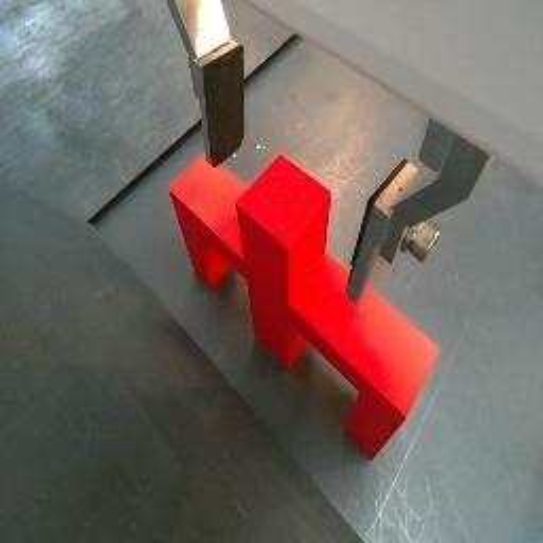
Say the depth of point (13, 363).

About 13.5 cm

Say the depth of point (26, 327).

About 15.3 cm

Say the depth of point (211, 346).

About 22.6 cm

